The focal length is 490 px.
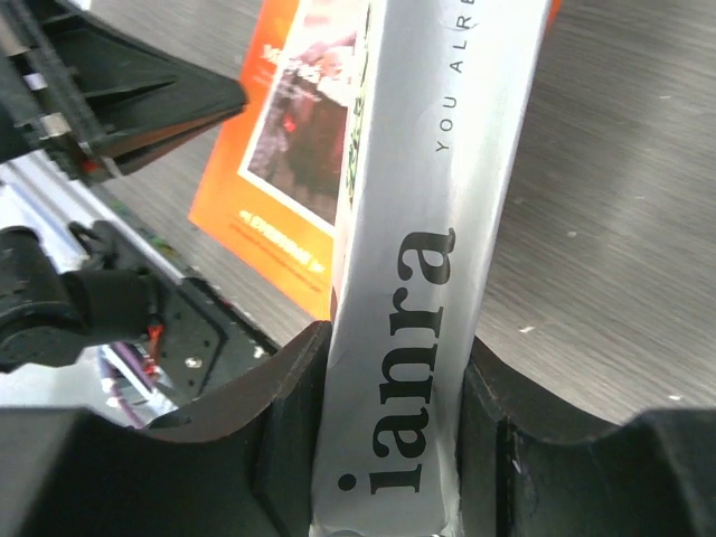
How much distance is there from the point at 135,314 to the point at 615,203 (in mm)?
364

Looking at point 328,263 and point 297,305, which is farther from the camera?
point 297,305

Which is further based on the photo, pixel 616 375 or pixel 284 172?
pixel 284 172

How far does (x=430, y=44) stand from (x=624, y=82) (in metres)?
0.183

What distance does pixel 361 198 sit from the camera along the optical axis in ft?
0.349

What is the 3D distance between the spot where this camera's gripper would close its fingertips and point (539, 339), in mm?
144

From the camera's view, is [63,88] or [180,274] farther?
[180,274]

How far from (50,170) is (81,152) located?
0.364m

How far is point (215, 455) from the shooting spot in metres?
0.054

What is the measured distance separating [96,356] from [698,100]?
528mm

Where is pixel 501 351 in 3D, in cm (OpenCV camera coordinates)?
(8.3, 4.8, 27.1)

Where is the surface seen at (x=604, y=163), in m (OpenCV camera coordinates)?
(0.127, -0.054, 0.238)

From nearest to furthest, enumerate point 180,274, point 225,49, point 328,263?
point 328,263 < point 225,49 < point 180,274

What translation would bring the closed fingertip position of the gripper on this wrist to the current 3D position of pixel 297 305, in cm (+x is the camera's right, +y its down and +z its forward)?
(-5.3, 0.7, 20.7)

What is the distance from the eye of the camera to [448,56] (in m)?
0.100

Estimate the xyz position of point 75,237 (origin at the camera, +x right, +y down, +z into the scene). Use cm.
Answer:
(-26.9, -2.9, 48.5)

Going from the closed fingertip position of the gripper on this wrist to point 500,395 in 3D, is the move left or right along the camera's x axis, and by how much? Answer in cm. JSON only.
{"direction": "right", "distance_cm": 1.7}

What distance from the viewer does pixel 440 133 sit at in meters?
0.103

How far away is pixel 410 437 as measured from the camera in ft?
0.384

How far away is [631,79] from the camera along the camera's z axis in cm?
23.0

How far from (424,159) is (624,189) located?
17.6cm

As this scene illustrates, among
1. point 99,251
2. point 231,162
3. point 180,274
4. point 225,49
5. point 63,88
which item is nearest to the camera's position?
point 63,88

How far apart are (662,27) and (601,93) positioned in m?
0.039

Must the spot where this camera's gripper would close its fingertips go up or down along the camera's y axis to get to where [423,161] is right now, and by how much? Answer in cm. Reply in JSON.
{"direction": "up", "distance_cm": 4.3}

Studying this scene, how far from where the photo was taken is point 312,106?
30.5 cm

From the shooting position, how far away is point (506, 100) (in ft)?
0.328

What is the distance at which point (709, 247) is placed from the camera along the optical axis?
21.3cm
